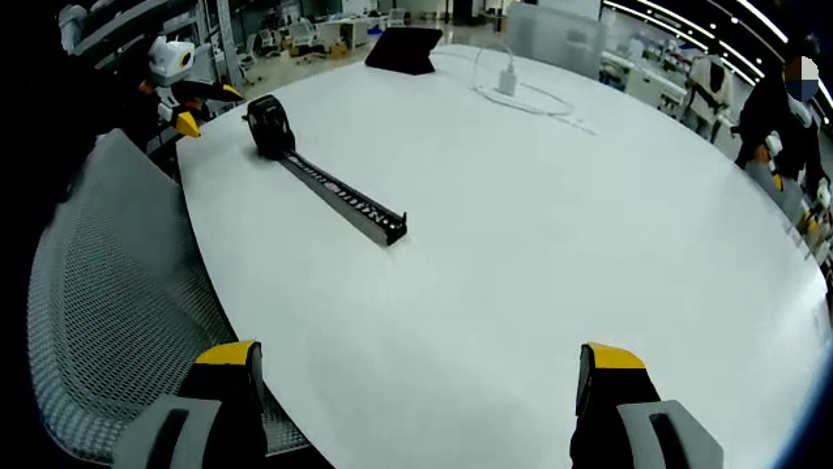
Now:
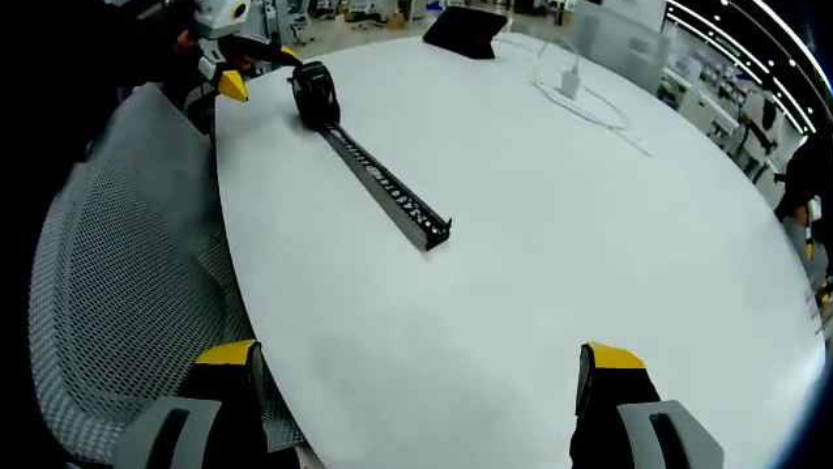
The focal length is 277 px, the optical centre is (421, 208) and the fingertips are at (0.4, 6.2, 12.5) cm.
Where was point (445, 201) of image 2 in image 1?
[400, 202]
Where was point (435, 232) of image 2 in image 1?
[393, 227]
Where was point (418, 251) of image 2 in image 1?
[380, 247]
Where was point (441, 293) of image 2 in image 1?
[407, 280]
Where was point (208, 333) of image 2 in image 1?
[198, 353]
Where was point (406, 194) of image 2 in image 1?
[363, 200]
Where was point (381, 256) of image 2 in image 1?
[347, 257]
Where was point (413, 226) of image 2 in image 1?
[372, 226]
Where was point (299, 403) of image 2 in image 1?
[294, 407]
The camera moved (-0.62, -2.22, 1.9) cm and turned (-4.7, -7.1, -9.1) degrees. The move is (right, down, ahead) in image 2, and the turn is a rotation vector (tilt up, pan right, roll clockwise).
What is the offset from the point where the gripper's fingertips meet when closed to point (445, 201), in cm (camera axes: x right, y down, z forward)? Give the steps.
Same point in image 1: (400, 202)
Lens distortion: small
Corrected for the turn = (400, 202) rotated by (4.7, 7.1, 9.1) degrees = (437, 179)
Parallax in y = 179 - 201 = -22 px
Pixels from centre = 179 - 208 = -29 px
Depth = (focal length * move down - pixels from centre * move ahead) / parallax = (277 * (-2.22) - (-29) * 1.9) / (-22) = (-614.94 - (-55.1)) / (-22) = -559.84 / (-22) = 25.4 cm
Right of the camera = (x - centre x) * depth / focal length = (445 - 421) * 25.4 / 277 = 2.2 cm
Down from the camera = (y - centre y) * depth / focal length = (201 - 208) * 25.4 / 277 = -0.6 cm
From the fingertips = (right, down, depth) - fingertips = (2.2, -0.6, 25.4) - (0.4, 6.2, 12.5) = (1.8, -6.8, 12.9) cm
Between the fingers? no
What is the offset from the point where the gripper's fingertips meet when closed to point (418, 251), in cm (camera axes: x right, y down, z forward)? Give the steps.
Same point in image 1: (380, 247)
Lens distortion: small
Corrected for the turn = (380, 247) rotated by (4.7, 7.1, 9.1) degrees = (411, 220)
Parallax in y = 220 - 251 = -31 px
Pixels from centre = 220 - 208 = 12 px
Depth = (focal length * move down - pixels from centre * move ahead) / parallax = (277 * (-2.22) - 12 * 1.9) / (-31) = (-614.94 - 22.8) / (-31) = -637.74 / (-31) = 20.6 cm
Right of the camera = (x - centre x) * depth / focal length = (418 - 421) * 20.6 / 277 = -0.2 cm
Down from the camera = (y - centre y) * depth / focal length = (251 - 208) * 20.6 / 277 = 3.2 cm
From the fingertips = (right, down, depth) - fingertips = (-0.2, 3.2, 20.6) - (0.4, 6.2, 12.5) = (-0.6, -3.0, 8.1) cm
Between the fingers? no
